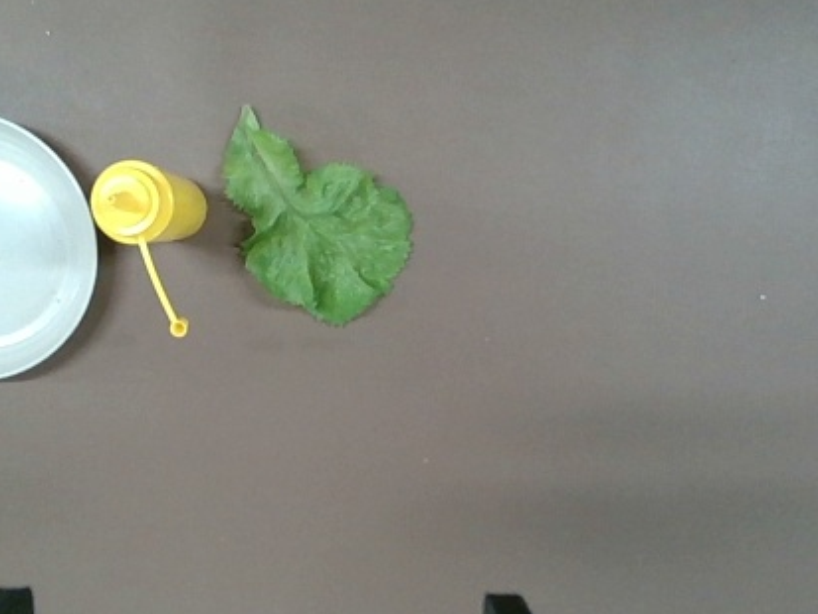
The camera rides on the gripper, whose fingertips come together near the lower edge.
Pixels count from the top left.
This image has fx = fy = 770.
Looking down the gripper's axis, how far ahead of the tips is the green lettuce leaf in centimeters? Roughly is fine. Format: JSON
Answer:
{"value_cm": 42}
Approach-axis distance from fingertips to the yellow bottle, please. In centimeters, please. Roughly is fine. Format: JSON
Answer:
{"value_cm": 28}
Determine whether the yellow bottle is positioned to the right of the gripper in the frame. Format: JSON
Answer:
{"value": false}
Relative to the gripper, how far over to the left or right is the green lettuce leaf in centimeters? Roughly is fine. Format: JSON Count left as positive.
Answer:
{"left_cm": -3}
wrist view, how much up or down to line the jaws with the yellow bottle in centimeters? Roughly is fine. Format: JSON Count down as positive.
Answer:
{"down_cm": -10}
